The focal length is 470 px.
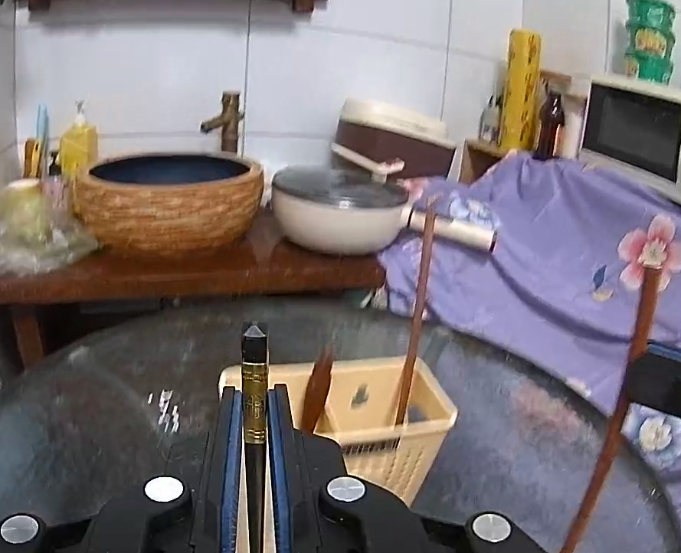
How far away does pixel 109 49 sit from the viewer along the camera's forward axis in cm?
94.4

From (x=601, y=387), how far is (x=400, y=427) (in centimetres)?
67.7

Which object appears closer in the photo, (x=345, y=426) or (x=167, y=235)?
(x=345, y=426)

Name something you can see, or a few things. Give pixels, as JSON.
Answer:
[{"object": "cream utensil basket", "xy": [412, 420]}, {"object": "black chopstick", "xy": [255, 496]}]

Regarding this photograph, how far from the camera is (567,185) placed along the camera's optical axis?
104.5 cm

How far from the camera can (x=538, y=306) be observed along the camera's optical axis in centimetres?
87.6

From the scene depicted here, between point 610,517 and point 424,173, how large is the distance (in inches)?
35.00

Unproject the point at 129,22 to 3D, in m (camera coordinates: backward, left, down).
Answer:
(-0.937, 0.487, -0.626)

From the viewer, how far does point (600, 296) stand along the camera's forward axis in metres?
0.86

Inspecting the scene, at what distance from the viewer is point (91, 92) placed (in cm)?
97.0

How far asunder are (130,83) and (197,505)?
116.2cm

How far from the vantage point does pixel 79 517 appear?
31.7 cm

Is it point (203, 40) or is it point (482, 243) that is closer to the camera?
point (482, 243)

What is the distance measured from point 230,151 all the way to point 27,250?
0.55 meters

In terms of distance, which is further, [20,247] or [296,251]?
[296,251]

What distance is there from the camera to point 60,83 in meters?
0.93

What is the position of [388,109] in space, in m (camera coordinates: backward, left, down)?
(-1.072, -0.124, -0.394)

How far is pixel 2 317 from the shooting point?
0.78 meters
